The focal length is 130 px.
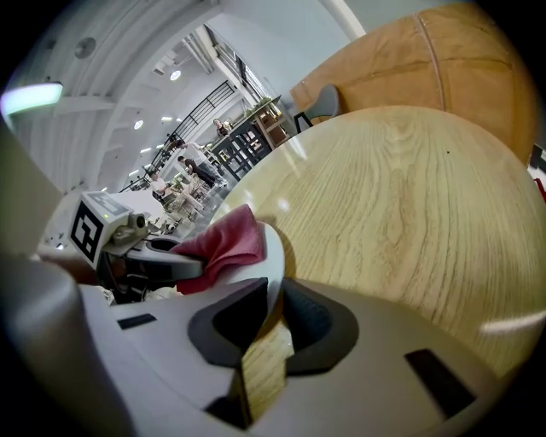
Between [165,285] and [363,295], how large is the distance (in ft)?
0.767

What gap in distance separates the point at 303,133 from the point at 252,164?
2224 millimetres

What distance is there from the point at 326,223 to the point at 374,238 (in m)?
0.047

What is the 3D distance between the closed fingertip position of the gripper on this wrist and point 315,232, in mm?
61

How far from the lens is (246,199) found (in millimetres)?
281

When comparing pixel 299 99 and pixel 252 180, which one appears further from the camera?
pixel 299 99

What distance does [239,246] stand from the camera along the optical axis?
149mm

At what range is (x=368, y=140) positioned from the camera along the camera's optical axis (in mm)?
164

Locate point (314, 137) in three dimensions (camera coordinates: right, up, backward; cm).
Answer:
(10.0, 19.2, -29.2)

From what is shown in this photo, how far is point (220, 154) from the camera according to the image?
2.159m

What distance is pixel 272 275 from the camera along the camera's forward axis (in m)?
0.117

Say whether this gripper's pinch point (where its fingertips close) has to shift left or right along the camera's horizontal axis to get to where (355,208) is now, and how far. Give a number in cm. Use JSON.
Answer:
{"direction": "right", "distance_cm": 8.5}

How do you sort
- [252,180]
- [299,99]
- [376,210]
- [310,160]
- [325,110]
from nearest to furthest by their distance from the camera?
[376,210], [310,160], [252,180], [325,110], [299,99]

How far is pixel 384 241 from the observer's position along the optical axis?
8.0 cm

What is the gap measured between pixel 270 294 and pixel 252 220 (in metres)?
0.089

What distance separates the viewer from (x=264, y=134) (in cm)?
177.6

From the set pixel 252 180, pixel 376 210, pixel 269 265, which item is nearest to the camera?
pixel 376 210

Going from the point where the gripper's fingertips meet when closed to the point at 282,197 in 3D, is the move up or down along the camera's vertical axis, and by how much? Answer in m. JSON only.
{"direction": "up", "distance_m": 0.078}

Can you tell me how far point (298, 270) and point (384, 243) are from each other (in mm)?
74

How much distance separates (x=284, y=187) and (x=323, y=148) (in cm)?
11.7

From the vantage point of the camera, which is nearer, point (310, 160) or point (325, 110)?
point (310, 160)

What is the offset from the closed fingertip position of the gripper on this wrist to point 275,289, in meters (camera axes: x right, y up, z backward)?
(0.007, -0.017, 0.000)

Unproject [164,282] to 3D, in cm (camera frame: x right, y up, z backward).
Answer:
(-15.6, -9.7, -13.4)

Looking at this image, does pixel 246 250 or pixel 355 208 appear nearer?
pixel 355 208

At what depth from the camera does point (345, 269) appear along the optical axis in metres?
0.087

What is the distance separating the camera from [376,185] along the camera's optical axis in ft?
0.366

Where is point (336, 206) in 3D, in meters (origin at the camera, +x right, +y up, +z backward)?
(0.065, 0.008, -0.128)
